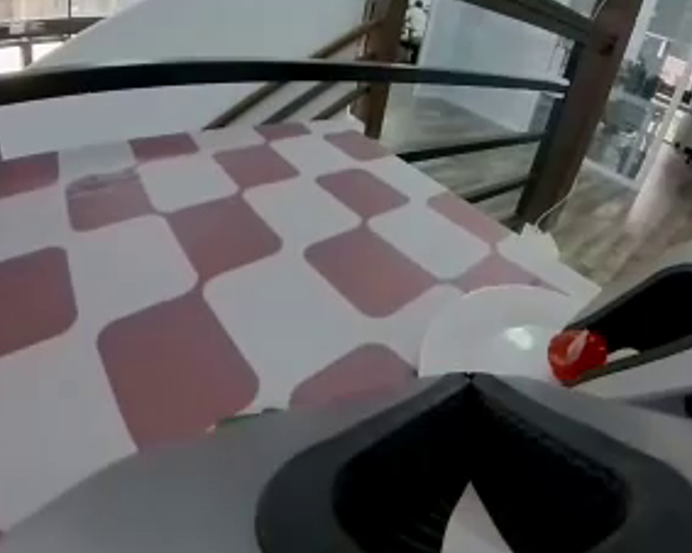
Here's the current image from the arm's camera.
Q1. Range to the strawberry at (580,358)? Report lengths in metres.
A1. 0.173 metres

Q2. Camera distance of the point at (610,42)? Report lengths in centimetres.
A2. 94.7 centimetres

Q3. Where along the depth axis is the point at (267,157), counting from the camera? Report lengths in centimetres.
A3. 39.6 centimetres

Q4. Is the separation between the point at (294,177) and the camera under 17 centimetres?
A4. no

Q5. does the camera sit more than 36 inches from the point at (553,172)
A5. yes

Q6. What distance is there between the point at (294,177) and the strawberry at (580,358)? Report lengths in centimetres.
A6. 30.7 centimetres

